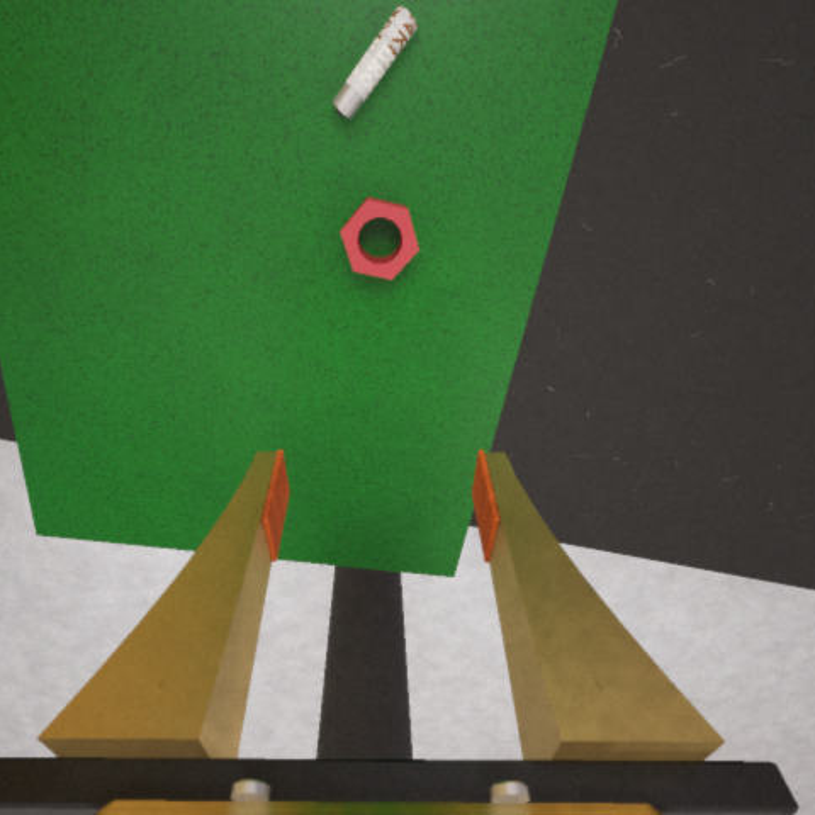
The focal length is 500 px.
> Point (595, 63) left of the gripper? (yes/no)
No
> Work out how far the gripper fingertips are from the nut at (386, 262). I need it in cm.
Around 13.9 cm to the nut at (386, 262).
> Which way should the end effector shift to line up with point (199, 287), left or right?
For point (199, 287), it's left.
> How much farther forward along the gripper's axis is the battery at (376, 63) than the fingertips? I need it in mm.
Looks like 159 mm.
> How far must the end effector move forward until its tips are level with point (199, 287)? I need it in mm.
Looks like 149 mm.
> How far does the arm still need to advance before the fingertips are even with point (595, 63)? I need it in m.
0.170 m from the fingertips.
